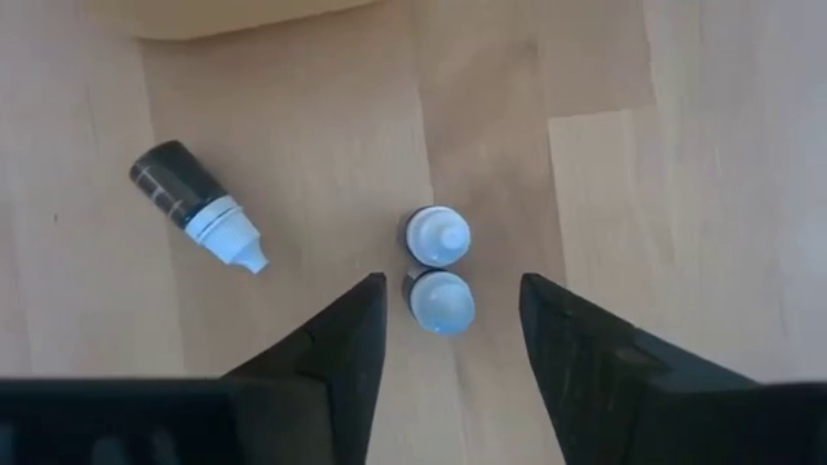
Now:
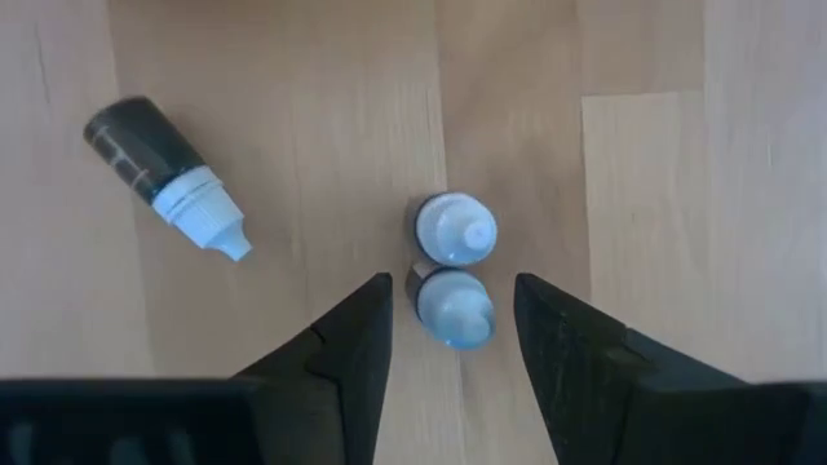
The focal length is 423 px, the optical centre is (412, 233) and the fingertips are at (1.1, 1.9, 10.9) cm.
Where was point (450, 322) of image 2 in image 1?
[437, 313]
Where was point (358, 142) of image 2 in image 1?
[355, 169]
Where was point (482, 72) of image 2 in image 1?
[459, 104]
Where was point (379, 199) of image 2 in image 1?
[375, 216]
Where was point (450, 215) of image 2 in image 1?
[430, 223]
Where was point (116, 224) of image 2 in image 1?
[154, 247]
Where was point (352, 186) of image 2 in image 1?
[351, 206]
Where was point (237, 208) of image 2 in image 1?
[254, 229]
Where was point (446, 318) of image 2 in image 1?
[433, 310]
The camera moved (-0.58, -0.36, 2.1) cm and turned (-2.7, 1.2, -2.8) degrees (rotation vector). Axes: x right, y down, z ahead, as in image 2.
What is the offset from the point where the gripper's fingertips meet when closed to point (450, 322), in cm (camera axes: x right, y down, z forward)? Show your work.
Same point in image 1: (437, 313)
Lens distortion: small
Corrected for the turn = (437, 313) rotated by (2.7, -1.2, 2.8) degrees = (425, 293)
Parallax in y = 293 - 322 = -29 px
Pixels from centre = 293 - 233 = 60 px
Depth = (focal length × move down - pixels from centre × move ahead) / parallax = (423 × (-0.36) - 60 × 2.1) / (-29) = (-152.28 - 126) / (-29) = -278.28 / (-29) = 9.6 cm
Right of the camera = (x - centre x) × depth / focal length = (450 - 412) × 9.6 / 423 = 0.9 cm
Down from the camera = (y - centre y) × depth / focal length = (322 - 233) × 9.6 / 423 = 2.0 cm
Offset = (right, down, depth) - fingertips = (0.9, 2.0, 9.6) - (1.1, 1.9, 10.9) = (-0.2, 0.1, -1.3) cm
Between the fingers? yes
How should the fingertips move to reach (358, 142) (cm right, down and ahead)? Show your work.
Same point in image 1: (355, 169)
Lens distortion: small
Corrected for the turn = (355, 169) rotated by (2.7, -1.2, 2.8) degrees = (349, 145)
Parallax in x = 349 - 358 = -9 px, too small to triangulate
Depth by eye ≈ 12.9 cm
Right of the camera = (x - centre x) × depth / focal length = (358 - 412) × 12.9 / 423 = -1.6 cm
Down from the camera = (y - centre y) × depth / focal length = (142 - 233) × 12.9 / 423 = -2.8 cm
Offset = (right, down, depth) - fingertips = (-1.6, -2.8, 12.9) - (1.1, 1.9, 10.9) = (-2.7, -4.7, 2.0) cm
Between the fingers? no
